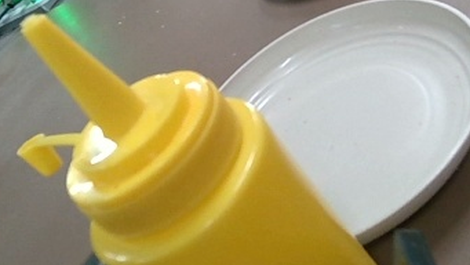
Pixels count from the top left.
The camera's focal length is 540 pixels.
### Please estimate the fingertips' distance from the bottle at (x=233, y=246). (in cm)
Around 6.1 cm, I'd say.

